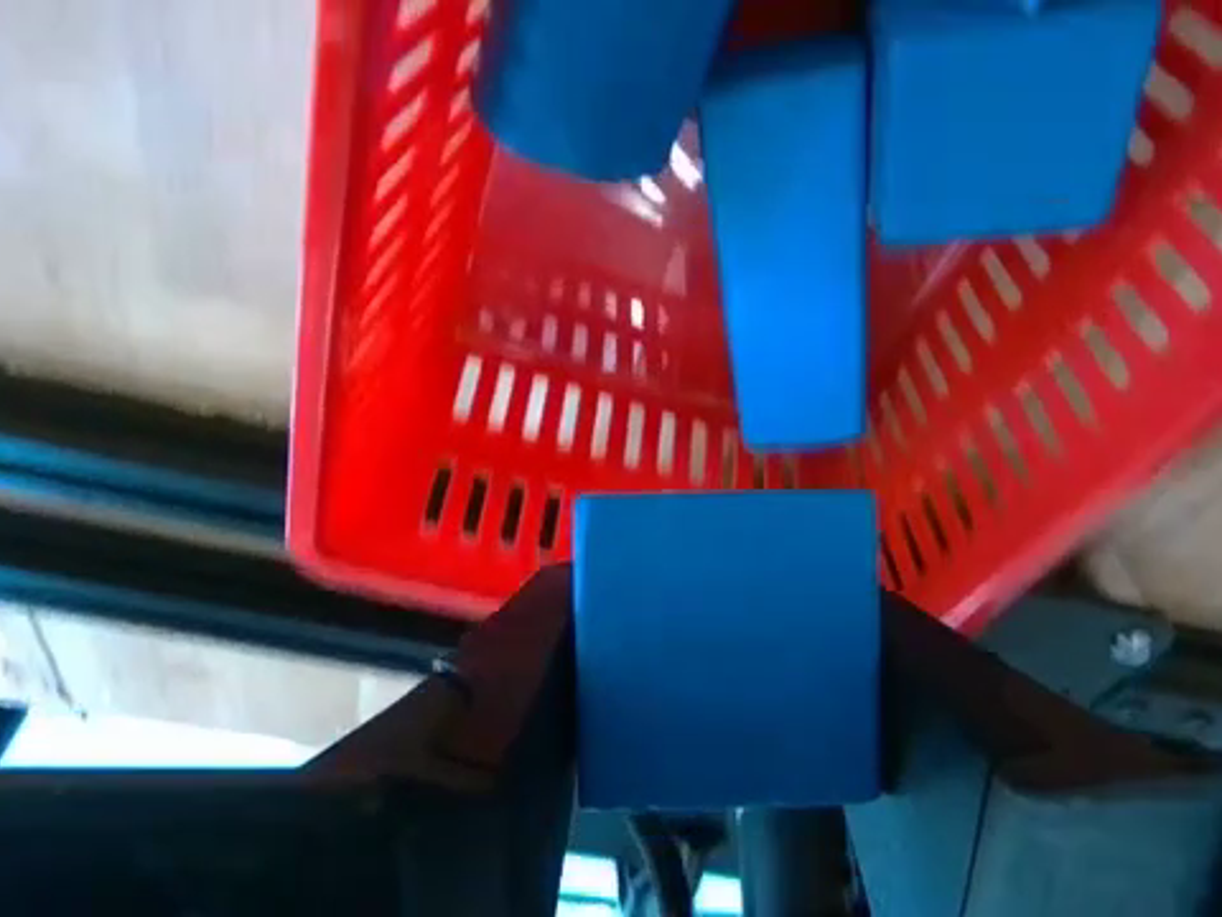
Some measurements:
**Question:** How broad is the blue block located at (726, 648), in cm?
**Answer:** 3.0 centimeters

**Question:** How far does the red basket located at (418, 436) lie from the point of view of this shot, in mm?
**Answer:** 163 millimeters

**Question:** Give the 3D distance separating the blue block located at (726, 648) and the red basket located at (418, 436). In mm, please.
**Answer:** 100 millimeters

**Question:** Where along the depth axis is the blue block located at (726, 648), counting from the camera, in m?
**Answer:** 0.080 meters

